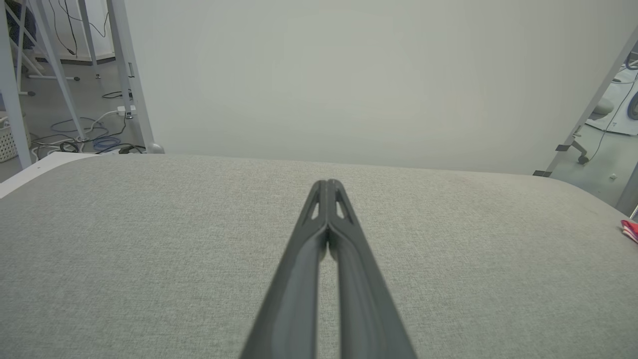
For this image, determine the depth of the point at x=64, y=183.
Approx. 328 millimeters.
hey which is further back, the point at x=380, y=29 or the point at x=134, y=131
The point at x=134, y=131.
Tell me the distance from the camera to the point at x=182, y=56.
Approx. 561 millimeters.
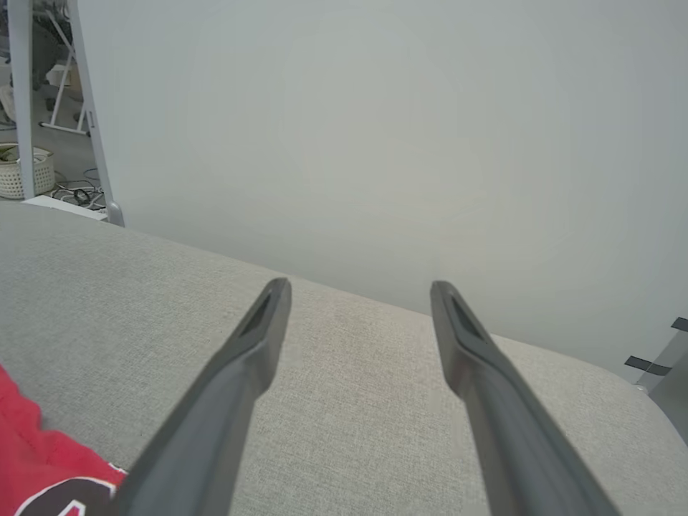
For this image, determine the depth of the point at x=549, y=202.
Approx. 512 millimeters.
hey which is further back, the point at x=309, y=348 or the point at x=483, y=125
The point at x=483, y=125.
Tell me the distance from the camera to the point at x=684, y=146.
Approx. 422 millimeters.
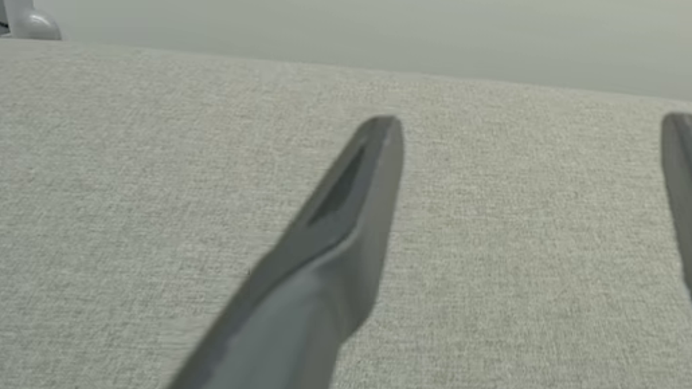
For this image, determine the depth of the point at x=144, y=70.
Approx. 433 millimeters.
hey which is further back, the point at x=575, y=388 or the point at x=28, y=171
The point at x=28, y=171.
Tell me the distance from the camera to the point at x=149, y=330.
Approx. 268 millimeters.
